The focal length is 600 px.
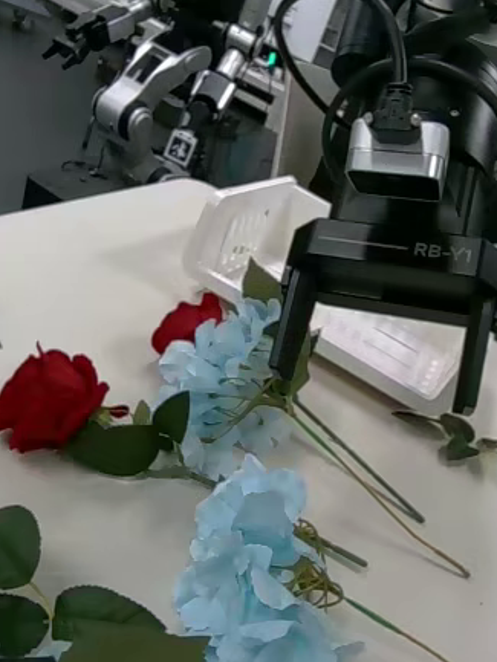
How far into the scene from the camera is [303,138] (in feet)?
4.45

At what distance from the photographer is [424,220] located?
0.31 meters

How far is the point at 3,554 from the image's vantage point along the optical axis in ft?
1.04

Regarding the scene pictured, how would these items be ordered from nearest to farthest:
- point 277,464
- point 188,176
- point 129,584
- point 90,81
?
point 129,584, point 277,464, point 188,176, point 90,81

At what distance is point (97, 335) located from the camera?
0.60 meters

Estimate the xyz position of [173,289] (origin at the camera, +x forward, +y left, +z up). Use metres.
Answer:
(0.747, 0.090, 0.049)

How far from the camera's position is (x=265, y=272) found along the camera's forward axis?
493 millimetres

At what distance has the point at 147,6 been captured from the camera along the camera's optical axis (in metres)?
2.27

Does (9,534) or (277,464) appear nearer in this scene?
(9,534)

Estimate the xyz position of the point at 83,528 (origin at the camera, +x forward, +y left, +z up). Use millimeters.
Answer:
(403, 111, -134)

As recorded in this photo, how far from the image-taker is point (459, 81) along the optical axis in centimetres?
31.8

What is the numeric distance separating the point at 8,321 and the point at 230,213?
0.31m

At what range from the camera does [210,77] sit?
209.7cm

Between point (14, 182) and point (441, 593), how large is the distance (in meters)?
2.71

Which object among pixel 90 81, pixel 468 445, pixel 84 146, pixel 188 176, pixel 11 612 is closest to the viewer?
pixel 11 612

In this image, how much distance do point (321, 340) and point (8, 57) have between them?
4.54 meters

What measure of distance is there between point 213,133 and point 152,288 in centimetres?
158.5

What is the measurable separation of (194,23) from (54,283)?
1.83 meters

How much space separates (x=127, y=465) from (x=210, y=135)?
1.86m

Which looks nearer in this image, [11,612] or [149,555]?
[11,612]

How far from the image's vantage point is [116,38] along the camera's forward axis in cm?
220.2

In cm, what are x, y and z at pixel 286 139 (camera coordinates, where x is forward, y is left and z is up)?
(134.1, -8.5, 41.6)

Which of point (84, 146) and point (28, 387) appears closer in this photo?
point (28, 387)
